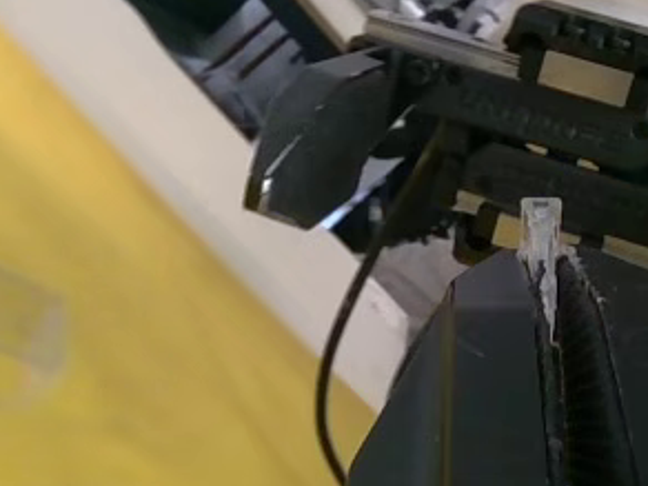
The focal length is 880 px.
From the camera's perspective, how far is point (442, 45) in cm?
18.5

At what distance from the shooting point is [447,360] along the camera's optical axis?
0.233 ft

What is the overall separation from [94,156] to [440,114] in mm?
323

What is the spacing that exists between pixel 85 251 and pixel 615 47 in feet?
0.949

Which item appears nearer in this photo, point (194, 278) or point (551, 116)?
point (551, 116)

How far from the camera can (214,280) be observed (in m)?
0.487

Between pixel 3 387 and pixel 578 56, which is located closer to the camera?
pixel 578 56

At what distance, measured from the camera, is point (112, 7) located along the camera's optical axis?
0.698m

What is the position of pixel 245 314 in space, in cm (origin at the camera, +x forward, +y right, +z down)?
(48.9, -4.2, 3.7)

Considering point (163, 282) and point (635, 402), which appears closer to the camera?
point (635, 402)

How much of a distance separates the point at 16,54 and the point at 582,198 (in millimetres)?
385

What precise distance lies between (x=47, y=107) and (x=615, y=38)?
36.3cm

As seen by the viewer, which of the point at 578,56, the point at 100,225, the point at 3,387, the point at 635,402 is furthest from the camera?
the point at 100,225

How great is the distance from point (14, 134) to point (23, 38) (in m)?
0.146

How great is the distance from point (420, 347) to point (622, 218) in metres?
0.115

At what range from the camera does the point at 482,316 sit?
75 millimetres

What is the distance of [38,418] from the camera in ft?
1.017

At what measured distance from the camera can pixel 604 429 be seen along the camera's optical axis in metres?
0.067

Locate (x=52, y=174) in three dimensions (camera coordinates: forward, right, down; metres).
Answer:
(0.430, -0.126, -0.033)

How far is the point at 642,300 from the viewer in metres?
0.077

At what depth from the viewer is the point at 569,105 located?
17.7 centimetres

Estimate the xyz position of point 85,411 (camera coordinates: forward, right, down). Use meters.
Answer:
(0.330, -0.084, 0.060)

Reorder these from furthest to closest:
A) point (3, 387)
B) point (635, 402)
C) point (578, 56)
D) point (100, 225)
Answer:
1. point (100, 225)
2. point (3, 387)
3. point (578, 56)
4. point (635, 402)
